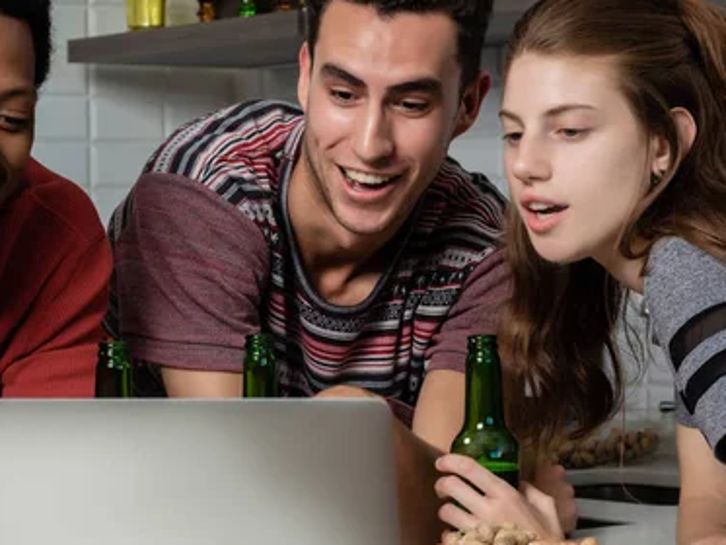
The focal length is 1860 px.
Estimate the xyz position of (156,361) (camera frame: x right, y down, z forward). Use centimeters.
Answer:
(-24, 10, 214)

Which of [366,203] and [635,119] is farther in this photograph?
[366,203]

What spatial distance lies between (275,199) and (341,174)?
15cm

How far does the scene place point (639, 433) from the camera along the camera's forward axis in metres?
2.65

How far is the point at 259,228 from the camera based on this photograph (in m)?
2.15

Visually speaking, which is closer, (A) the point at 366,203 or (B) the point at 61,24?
(A) the point at 366,203

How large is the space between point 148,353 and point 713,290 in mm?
839

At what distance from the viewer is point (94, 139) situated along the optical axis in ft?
12.1

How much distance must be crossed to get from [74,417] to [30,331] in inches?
34.7

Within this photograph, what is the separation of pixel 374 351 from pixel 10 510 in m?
1.03

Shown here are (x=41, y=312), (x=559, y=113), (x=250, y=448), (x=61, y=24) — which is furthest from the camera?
(x=61, y=24)

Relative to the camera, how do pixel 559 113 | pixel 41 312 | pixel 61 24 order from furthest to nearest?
pixel 61 24, pixel 41 312, pixel 559 113

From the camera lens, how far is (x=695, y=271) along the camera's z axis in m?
1.52

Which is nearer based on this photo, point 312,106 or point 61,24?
point 312,106

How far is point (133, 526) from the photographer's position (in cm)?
118

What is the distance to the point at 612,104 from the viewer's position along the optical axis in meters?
1.62

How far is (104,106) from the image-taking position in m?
3.71

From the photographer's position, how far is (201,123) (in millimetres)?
2311

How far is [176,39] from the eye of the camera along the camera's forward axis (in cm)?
337

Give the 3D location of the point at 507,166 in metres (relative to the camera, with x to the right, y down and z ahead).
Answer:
(0.13, -0.09, 1.65)

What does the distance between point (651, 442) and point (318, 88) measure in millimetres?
852

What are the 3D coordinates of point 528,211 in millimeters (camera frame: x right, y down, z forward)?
(146, -54, 1649)

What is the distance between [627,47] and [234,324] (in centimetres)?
65
